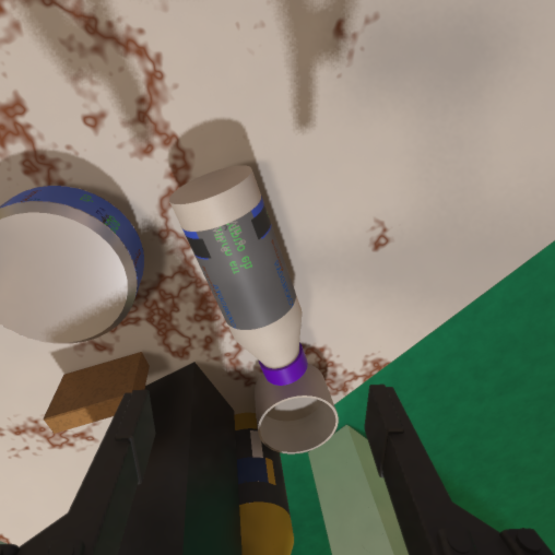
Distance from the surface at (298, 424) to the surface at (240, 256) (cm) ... 17.1
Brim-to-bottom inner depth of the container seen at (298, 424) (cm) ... 2.7
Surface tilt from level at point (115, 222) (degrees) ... 90
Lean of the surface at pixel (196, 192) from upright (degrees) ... 0
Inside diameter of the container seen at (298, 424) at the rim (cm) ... 5.3
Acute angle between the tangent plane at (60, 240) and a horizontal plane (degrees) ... 0
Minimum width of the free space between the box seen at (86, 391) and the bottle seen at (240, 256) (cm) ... 6.7
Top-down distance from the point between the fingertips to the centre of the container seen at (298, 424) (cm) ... 12.7
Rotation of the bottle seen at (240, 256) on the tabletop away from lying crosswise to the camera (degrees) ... 72
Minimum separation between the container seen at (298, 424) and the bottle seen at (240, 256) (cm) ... 1.5
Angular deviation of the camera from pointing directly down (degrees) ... 31
